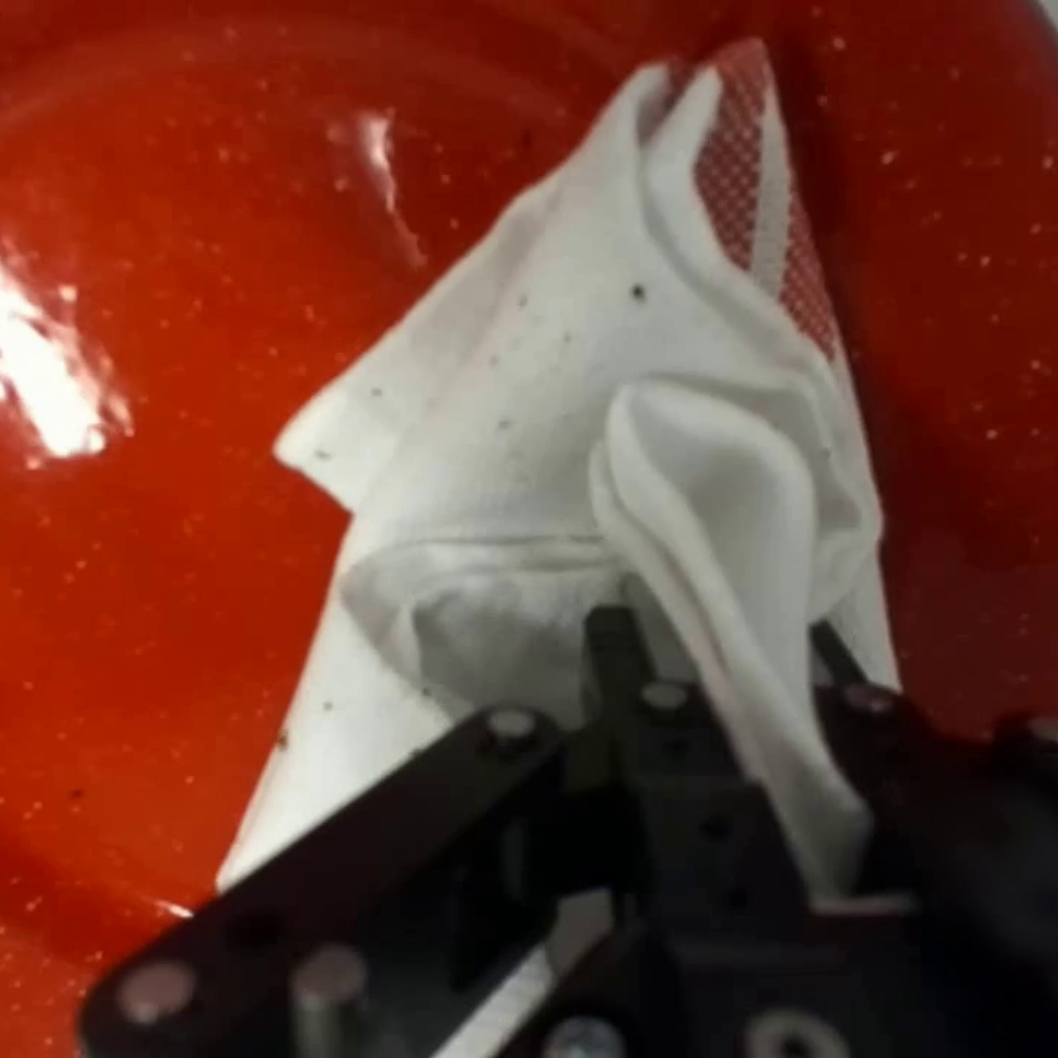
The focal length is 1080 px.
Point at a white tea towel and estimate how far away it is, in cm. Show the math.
Location: (592, 428)
Endpoints: (283, 461), (869, 468)
Apparent size = √((869 - 283)² + (468 - 461)²) = 586 px
True size ≈ 8.8 cm
Distance = focal length · true size / apparent size = 1080 · 8.8 / 586 = 16.2 cm
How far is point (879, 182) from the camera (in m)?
0.15
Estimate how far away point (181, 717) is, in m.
0.20
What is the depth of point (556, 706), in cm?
15.4
